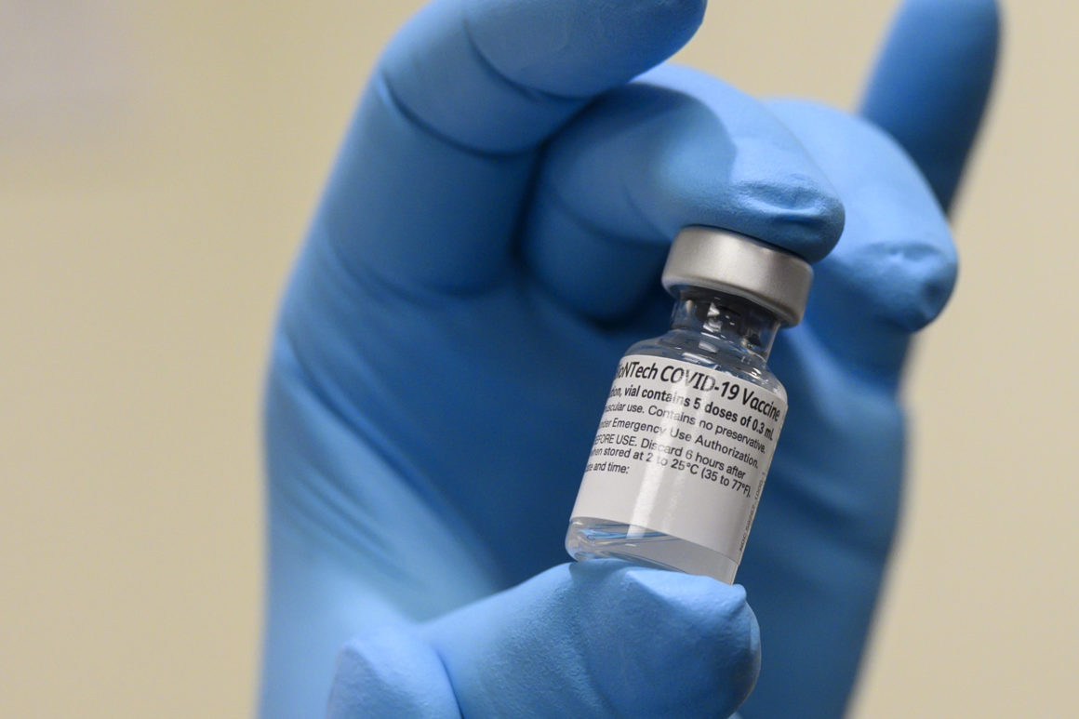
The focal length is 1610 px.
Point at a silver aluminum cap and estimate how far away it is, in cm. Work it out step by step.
Pixel: (739, 270)
Edge pixels: (672, 249), (808, 291)
Apparent size = √((808 - 672)² + (291 - 249)²) = 142 px
Physical size ≈ 1.3 cm
Depth = focal length × physical size / apparent size = 1610 × 1.3 / 142 = 14.7 cm
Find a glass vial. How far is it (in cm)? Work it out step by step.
Pixel: (695, 415)
Edge pixels: (640, 564), (753, 240)
Apparent size = √((753 - 640)² + (564 - 240)²) = 343 px
Physical size ≈ 3.2 cm
Depth = focal length × physical size / apparent size = 1610 × 3.2 / 343 = 15.0 cm
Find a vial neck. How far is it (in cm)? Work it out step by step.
Pixel: (725, 322)
Edge pixels: (675, 303), (774, 339)
Apparent size = √((774 - 675)² + (339 - 303)²) = 105 px
Physical size ≈ 1.0 cm
Depth = focal length × physical size / apparent size = 1610 × 1.0 / 105 = 15.3 cm
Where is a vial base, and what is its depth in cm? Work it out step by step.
Pixel: (646, 548)
Edge pixels: (567, 532), (736, 566)
Apparent size = √((736 - 567)² + (566 - 532)²) = 172 px
Physical size ≈ 1.6 cm
Depth = focal length × physical size / apparent size = 1610 × 1.6 / 172 = 15.0 cm
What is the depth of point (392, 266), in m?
0.192
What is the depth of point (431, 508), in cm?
19.8
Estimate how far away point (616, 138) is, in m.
0.173
